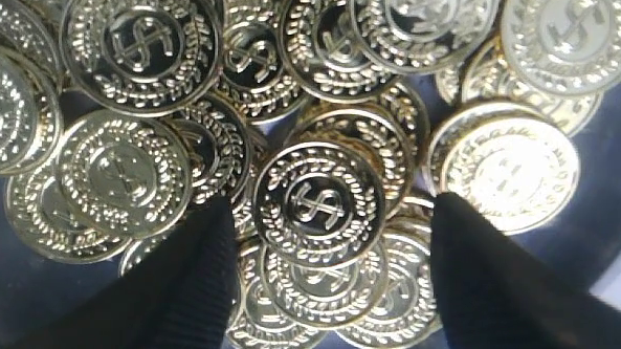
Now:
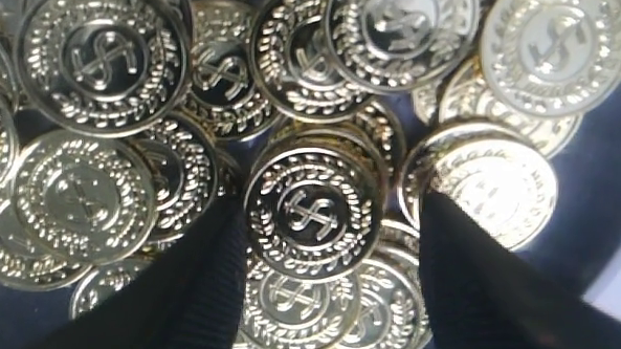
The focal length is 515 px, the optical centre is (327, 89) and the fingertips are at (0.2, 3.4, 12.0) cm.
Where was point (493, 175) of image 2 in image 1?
[516, 153]
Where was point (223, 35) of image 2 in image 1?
[253, 20]
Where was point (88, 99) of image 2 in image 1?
[128, 80]
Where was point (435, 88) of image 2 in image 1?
[457, 69]
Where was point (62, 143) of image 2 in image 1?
[103, 122]
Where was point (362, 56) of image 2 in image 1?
[386, 38]
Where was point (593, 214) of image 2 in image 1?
[615, 190]
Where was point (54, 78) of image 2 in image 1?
[97, 60]
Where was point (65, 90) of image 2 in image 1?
[106, 72]
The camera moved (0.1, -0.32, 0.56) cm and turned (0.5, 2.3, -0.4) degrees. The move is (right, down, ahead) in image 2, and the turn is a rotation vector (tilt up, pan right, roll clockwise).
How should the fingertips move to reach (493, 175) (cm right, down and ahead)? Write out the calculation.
Match in image 1: (516, 153)
Lens distortion: small
Without the rotation = (516, 153) rotated by (-0.5, -2.3, 0.4) degrees = (493, 158)
Parallax in y = 158 - 175 = -17 px
Pixels from centre = 158 - 89 = 69 px
Depth = (focal length * move down - pixels from centre * move ahead) / parallax = (515 * (-0.32) - 69 * 0.56) / (-17) = (-164.8 - 38.64) / (-17) = -203.44 / (-17) = 12.0 cm
Right of the camera = (x - centre x) * depth / focal length = (493 - 327) * 12.0 / 515 = 3.9 cm
Down from the camera = (y - centre y) * depth / focal length = (175 - 89) * 12.0 / 515 = 2.0 cm
From the fingertips = (right, down, depth) - fingertips = (3.9, 2.0, 12.0) - (0.2, 3.4, 12.0) = (3.7, -1.4, 0.0) cm
Between the fingers? maybe
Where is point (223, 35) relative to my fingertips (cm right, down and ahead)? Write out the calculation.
Match in image 1: (253, 20)
Lens distortion: small
Without the rotation = (253, 20) rotated by (-0.5, -2.3, 0.4) degrees = (232, 24)
Parallax in y = 24 - 35 = -11 px
Pixels from centre = 24 - 89 = -65 px
Depth = (focal length * move down - pixels from centre * move ahead) / parallax = (515 * (-0.32) - (-65) * 0.56) / (-11) = (-164.8 - (-36.4)) / (-11) = -128.4 / (-11) = 11.7 cm
Right of the camera = (x - centre x) * depth / focal length = (223 - 327) * 11.7 / 515 = -2.4 cm
Down from the camera = (y - centre y) * depth / focal length = (35 - 89) * 11.7 / 515 = -1.2 cm
From the fingertips = (right, down, depth) - fingertips = (-2.4, -1.2, 11.7) - (0.2, 3.4, 12.0) = (-2.6, -4.6, -0.3) cm
Between the fingers? no
